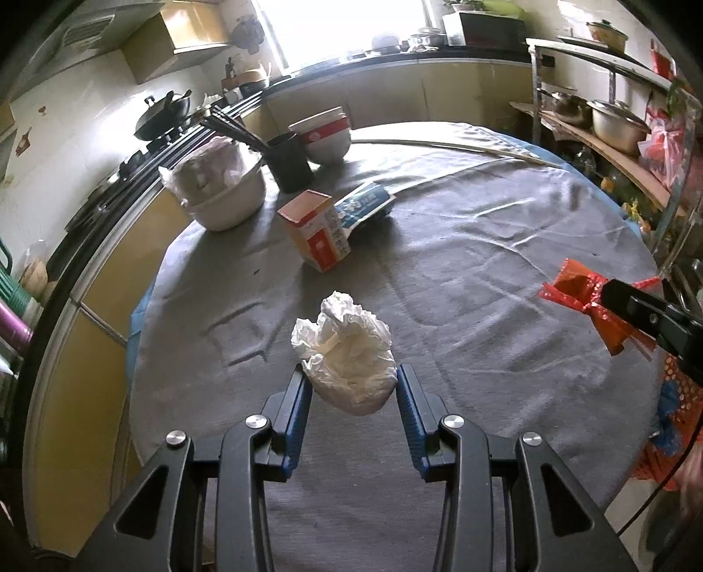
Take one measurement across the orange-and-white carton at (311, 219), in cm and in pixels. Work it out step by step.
Actual span ≈ 9.3 cm
Endpoints: (299, 194), (335, 265)
Apparent span = √((335 - 299)² + (265 - 194)²) = 80 px
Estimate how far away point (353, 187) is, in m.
0.42
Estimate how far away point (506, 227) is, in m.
0.29
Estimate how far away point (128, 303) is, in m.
0.45
